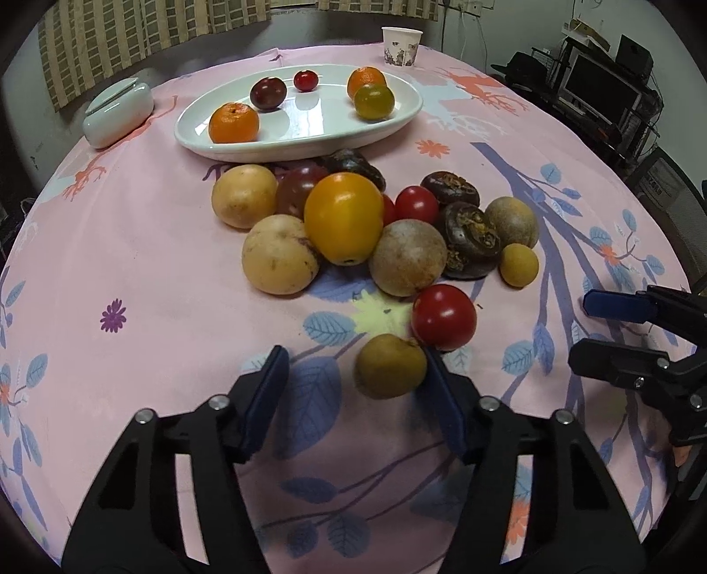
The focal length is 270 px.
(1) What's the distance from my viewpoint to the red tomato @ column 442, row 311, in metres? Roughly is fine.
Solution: Maybe 0.11 m.
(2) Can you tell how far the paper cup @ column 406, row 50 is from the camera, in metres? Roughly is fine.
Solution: Roughly 0.34 m.
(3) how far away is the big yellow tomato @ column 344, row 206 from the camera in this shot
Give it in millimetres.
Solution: About 111 mm from the camera.
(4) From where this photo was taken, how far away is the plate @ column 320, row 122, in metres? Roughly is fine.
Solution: It's 0.24 m away.
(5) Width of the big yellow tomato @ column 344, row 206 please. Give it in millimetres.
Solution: Roughly 36 mm.
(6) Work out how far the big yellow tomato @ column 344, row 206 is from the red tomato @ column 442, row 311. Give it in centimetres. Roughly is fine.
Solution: About 6 cm apart.
